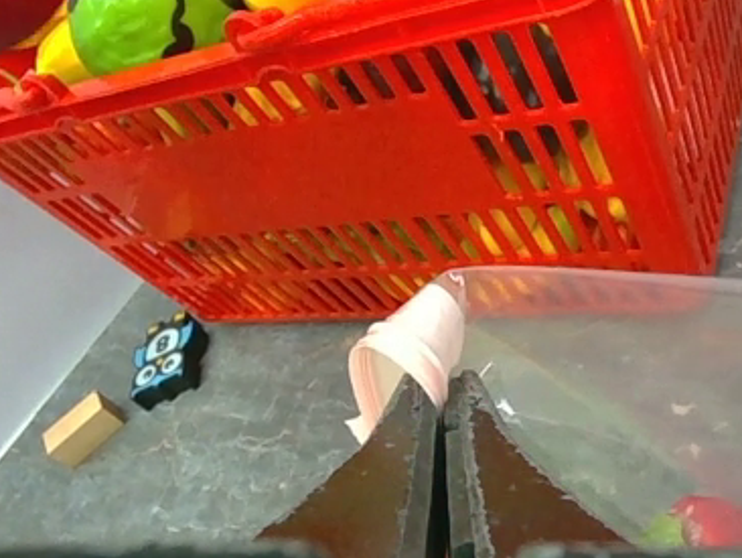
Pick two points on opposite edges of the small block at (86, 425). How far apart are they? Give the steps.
Actual size ≈ 5.6 cm
Endpoints: (51, 457), (110, 405)
Size in the image = √((110 - 51)² + (457 - 405)²) = 79 px
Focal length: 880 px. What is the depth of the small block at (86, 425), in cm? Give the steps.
Distance = focal length · actual size / size in the image = 880 · 5.6 / 79 = 62.4 cm
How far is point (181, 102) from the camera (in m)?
0.40
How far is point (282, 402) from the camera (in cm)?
57.0
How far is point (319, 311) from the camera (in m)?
0.58
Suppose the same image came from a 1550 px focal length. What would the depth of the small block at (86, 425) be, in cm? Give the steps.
Distance = focal length · actual size / size in the image = 1550 · 5.6 / 79 = 109.9 cm
